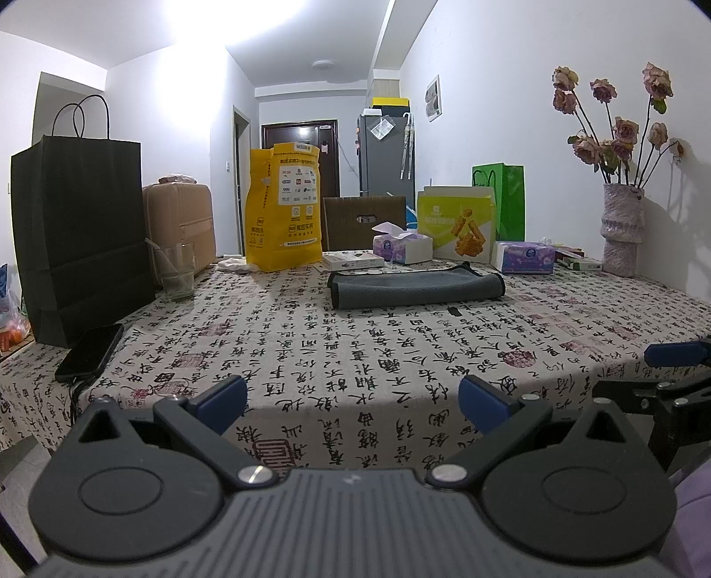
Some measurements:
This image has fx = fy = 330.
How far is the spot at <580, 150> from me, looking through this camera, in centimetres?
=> 57.7 cm
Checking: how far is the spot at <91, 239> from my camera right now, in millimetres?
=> 406 mm
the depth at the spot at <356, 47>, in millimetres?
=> 3040 mm
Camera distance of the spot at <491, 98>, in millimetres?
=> 1448 mm
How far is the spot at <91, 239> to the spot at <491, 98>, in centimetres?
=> 183.9 cm
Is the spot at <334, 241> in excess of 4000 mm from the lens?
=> No
